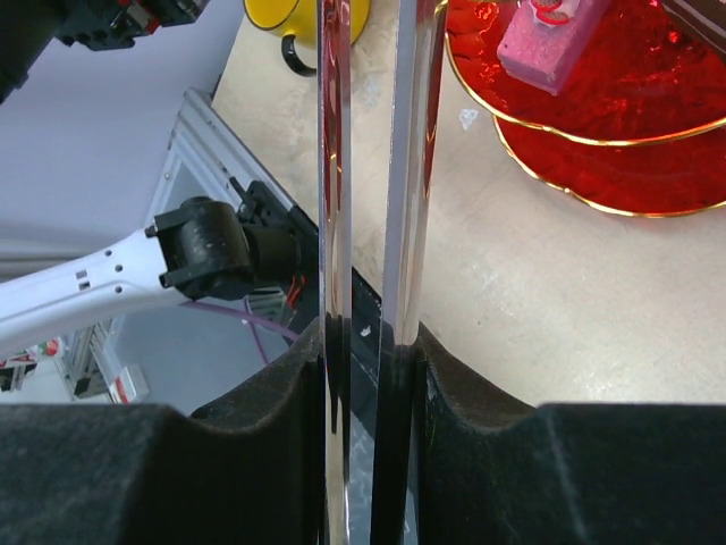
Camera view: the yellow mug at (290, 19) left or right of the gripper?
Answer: left
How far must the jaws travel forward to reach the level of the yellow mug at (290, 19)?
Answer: approximately 31.8 centimetres
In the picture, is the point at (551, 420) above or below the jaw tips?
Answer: below
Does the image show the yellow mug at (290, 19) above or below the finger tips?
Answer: above
